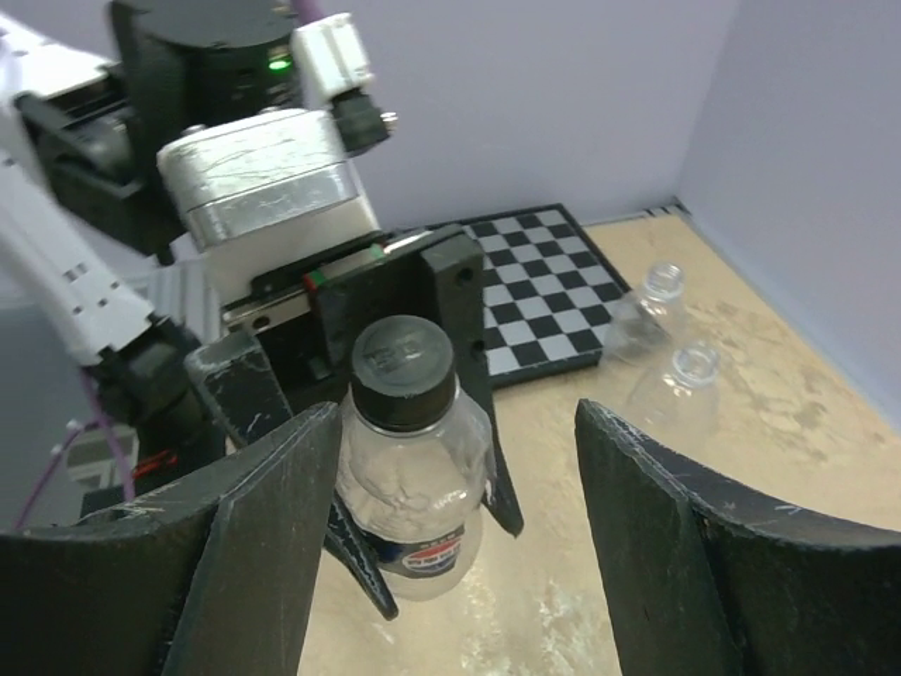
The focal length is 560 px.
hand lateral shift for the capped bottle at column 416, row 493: left 1.3 cm
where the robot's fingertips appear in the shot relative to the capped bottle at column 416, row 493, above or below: above
